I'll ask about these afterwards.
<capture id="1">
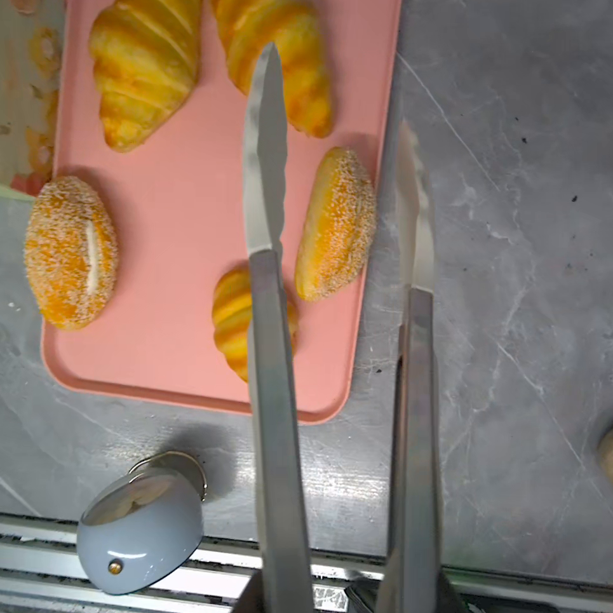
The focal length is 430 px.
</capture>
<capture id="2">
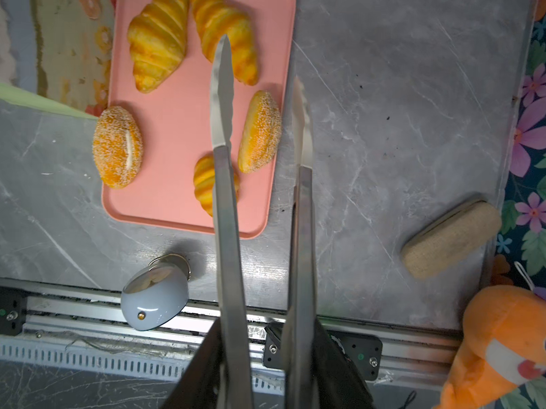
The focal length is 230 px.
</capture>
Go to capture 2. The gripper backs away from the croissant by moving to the right.
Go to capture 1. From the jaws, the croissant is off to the left as seen in the photo.
